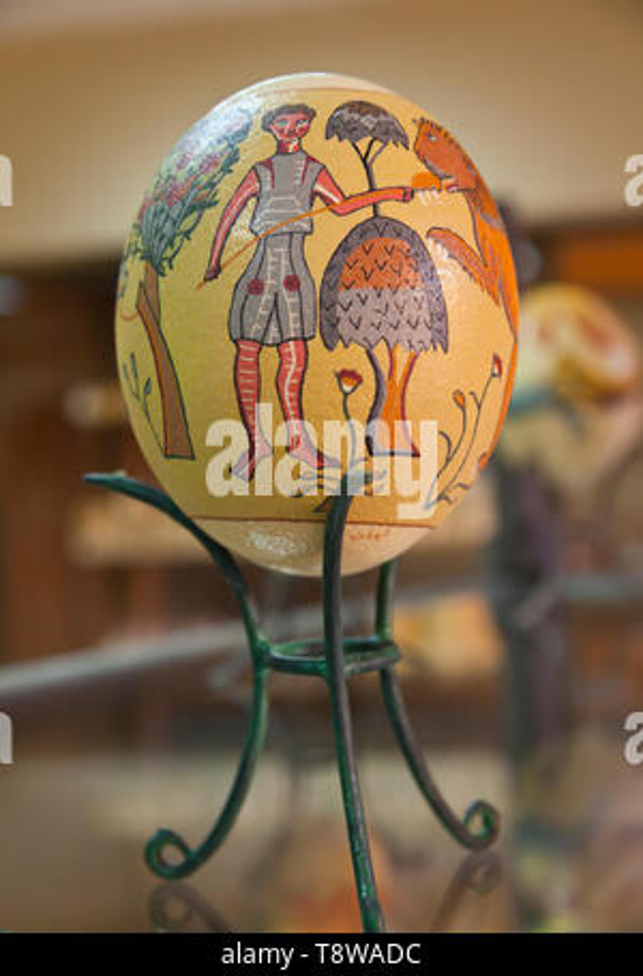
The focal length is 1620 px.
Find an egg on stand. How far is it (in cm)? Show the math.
Pixel: (316, 378)
Edge pixels: (316, 76), (367, 925)
Size in pixels = √((367 − 316)² + (925 − 76)²) = 851 px
Actual size ≈ 23.9 cm
Distance = focal length × actual size / size in pixels = 1620 × 23.9 / 851 = 45.5 cm
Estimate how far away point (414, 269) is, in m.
0.447
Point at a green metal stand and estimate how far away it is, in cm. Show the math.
Pixel: (335, 676)
Edge pixels: (133, 479), (382, 929)
Size in pixels = √((382 − 133)² + (929 − 479)²) = 514 px
Actual size ≈ 15.9 cm
Distance = focal length × actual size / size in pixels = 1620 × 15.9 / 514 = 50.1 cm
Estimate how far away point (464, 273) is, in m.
0.456
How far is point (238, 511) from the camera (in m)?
0.469
